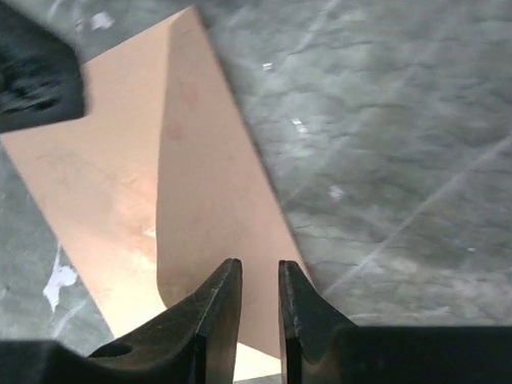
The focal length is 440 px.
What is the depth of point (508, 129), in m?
0.150
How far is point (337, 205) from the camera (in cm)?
17.5
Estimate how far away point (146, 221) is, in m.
0.198
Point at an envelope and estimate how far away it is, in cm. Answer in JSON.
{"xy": [144, 175], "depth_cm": 18.9}
